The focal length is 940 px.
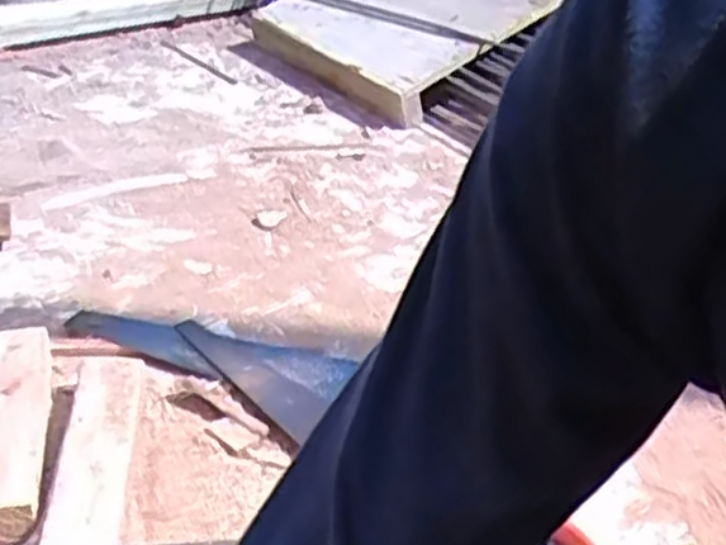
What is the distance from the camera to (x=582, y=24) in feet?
0.896

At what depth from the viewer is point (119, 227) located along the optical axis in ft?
3.891

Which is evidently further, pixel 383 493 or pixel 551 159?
pixel 383 493

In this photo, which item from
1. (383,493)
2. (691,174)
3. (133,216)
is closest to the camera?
(691,174)

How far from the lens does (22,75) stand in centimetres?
159.1

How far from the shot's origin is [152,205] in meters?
1.232

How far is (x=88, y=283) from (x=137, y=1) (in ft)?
3.058

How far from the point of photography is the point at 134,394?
0.863 metres

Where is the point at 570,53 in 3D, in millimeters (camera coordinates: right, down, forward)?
(61, -64, 271)

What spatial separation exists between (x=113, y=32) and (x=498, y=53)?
2.381 feet

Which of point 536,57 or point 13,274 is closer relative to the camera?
point 536,57

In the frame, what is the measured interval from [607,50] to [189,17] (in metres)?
1.734

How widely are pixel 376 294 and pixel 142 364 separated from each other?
31.4cm

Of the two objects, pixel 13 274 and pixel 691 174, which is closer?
pixel 691 174

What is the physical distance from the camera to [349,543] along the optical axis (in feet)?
1.016

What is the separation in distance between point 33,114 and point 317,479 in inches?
49.44

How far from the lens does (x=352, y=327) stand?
1048 mm

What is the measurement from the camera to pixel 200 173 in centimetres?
134.5

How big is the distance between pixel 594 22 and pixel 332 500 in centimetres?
17.3

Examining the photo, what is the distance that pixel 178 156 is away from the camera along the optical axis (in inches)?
53.93

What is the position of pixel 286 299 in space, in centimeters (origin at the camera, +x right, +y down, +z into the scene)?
(-8.7, 3.1, 108.0)

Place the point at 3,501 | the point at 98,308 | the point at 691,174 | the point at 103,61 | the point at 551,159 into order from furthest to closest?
1. the point at 103,61
2. the point at 98,308
3. the point at 3,501
4. the point at 551,159
5. the point at 691,174

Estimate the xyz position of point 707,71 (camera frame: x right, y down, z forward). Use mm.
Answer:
(89, -52, 240)
